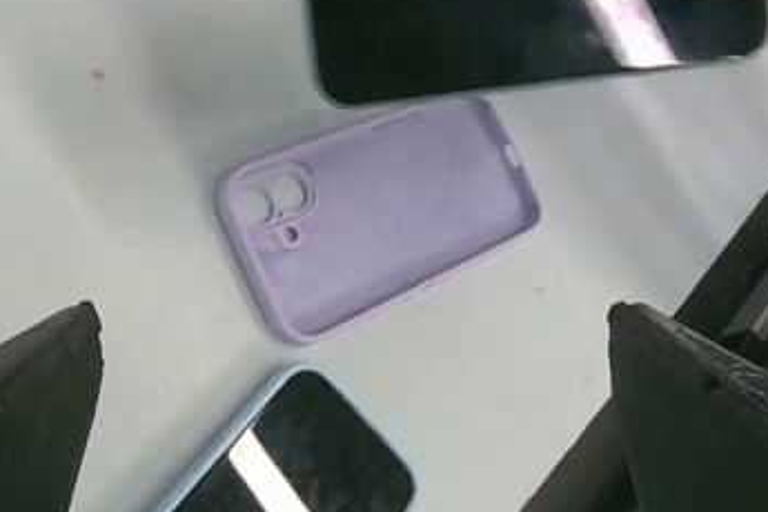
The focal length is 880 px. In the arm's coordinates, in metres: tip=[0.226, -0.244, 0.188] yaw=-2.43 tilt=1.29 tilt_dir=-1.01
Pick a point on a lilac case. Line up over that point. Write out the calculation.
Lilac case: pixel (361, 214)
Going straight down, the gripper lands at: (106, 423)
Offset right in the image ≈ 0.098 m
Offset up in the image ≈ 0.090 m
Image right, in the arm's axes = (cos(yaw), sin(yaw)) = (cos(-2.43), sin(-2.43)) = (-0.757, -0.653)
Image up, in the arm's axes = (-sin(yaw), cos(yaw)) = (0.653, -0.757)
Move = offset right * image right + offset up * image up = 0.098 * (-0.757, -0.653) + 0.090 * (0.653, -0.757) = (-0.015, -0.132) m
Goal = tip + move = (0.226, -0.244) + (-0.015, -0.132) = (0.211, -0.376) m
Length of the move = sqrt((-0.015)^2 + (-0.132)^2) = 0.133 m
Already lined up (within 0.02 m)? 0.133 >= 0.02, so no
